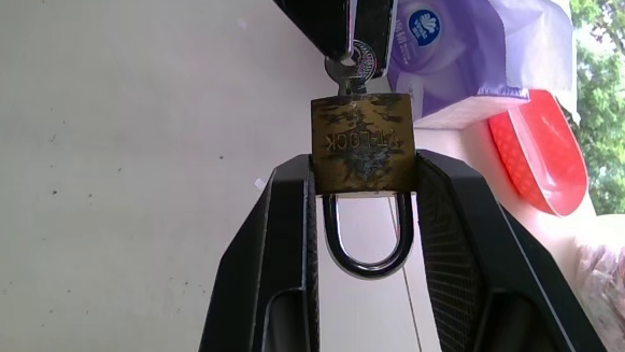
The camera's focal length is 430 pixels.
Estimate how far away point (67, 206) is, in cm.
16.6
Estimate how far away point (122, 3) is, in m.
0.21
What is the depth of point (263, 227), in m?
0.07
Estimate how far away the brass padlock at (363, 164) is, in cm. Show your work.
Real span ~ 4.4 cm
Endpoints: (359, 93), (371, 278)
Span in pixels = sqrt((371 - 359)**2 + (278 - 93)**2) = 185 px
Depth = focal length * real span / span in pixels = 430 * 4.4 / 185 = 10.2 cm
